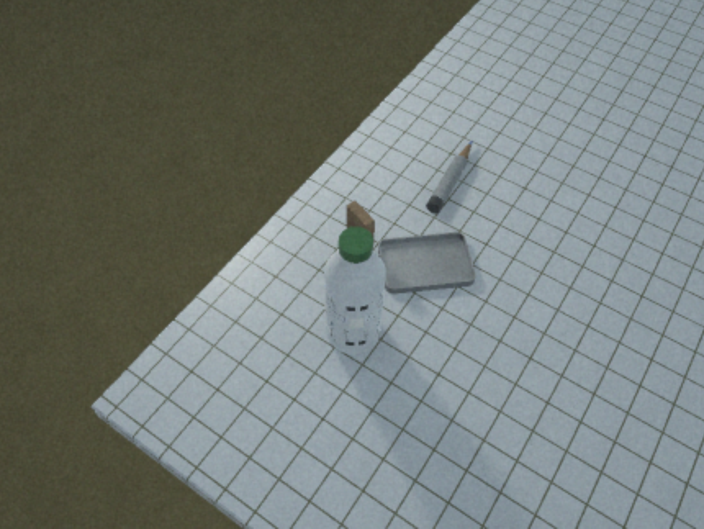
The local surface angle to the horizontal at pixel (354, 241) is 0°.
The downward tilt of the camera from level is 56°.
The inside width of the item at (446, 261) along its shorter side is 64 mm.
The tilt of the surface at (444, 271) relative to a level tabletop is 0°.
